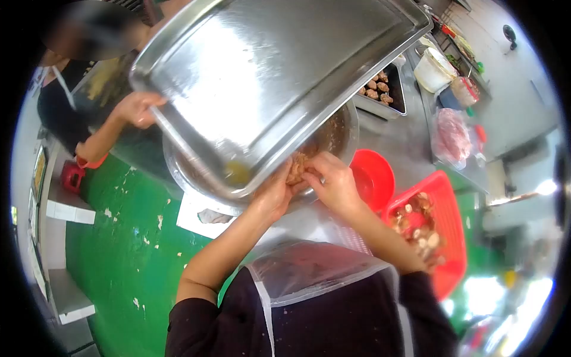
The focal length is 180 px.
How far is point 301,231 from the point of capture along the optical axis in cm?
56.3

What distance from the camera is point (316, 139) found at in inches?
23.20

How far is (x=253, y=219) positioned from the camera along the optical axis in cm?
28.7

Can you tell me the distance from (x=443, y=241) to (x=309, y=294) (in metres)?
0.740

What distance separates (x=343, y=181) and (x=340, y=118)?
11.32 inches

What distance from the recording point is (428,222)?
1.959 ft

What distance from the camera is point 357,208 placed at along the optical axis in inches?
11.55

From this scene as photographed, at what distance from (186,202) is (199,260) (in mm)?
329

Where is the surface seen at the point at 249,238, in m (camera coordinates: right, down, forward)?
(-0.069, 0.087, 0.296)

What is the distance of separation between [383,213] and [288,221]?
0.289 meters

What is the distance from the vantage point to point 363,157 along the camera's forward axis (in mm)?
548

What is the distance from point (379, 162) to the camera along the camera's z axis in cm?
53.9

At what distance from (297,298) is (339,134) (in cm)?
42.7

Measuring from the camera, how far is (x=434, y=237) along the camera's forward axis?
576 mm

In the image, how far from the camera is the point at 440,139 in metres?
0.626

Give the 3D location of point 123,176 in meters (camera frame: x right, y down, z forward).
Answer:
(-1.658, -0.103, 1.246)

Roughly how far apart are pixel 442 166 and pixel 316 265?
2.926 ft

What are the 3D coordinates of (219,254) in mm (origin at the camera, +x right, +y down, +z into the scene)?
(-119, 115, 277)
